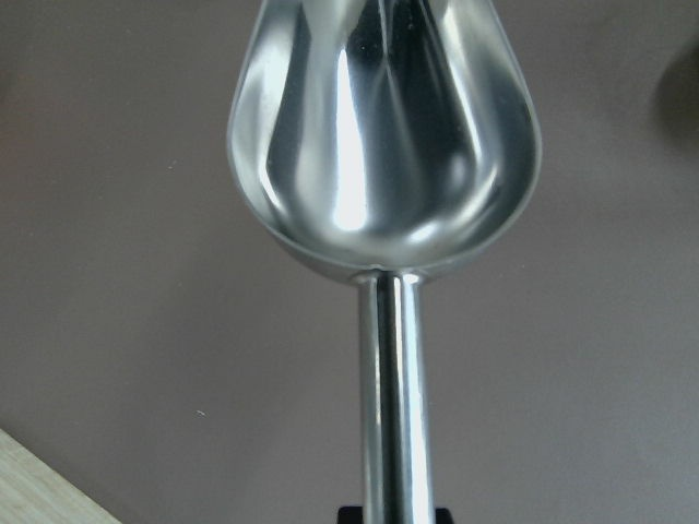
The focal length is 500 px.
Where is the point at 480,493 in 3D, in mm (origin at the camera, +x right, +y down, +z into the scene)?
(85, 155, 334)

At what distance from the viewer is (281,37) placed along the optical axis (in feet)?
0.530

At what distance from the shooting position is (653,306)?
0.343 m

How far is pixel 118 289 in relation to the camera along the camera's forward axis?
372 millimetres

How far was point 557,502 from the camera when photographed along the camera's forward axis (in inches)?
12.99

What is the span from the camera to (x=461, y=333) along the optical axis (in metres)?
0.350

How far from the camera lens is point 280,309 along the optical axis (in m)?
0.361

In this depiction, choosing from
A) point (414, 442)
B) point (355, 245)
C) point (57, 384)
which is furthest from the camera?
point (57, 384)

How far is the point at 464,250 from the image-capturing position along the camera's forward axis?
145 millimetres

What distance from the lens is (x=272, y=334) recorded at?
359mm

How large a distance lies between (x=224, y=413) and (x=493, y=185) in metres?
0.273

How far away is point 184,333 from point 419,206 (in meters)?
0.268

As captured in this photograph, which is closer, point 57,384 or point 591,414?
point 591,414

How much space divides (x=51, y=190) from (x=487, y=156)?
0.360 m

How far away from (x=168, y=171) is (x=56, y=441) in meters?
0.211

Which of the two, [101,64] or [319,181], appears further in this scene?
[101,64]

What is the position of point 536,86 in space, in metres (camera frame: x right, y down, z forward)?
(0.137, -0.128, 0.372)

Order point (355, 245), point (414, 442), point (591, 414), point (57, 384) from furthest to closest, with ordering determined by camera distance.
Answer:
point (57, 384) > point (591, 414) > point (355, 245) > point (414, 442)

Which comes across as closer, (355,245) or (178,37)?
(355,245)

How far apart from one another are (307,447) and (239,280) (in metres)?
0.126

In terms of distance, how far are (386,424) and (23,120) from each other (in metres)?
0.418

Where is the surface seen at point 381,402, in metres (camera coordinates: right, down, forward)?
(0.007, 0.032, 0.115)

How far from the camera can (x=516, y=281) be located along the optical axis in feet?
1.156
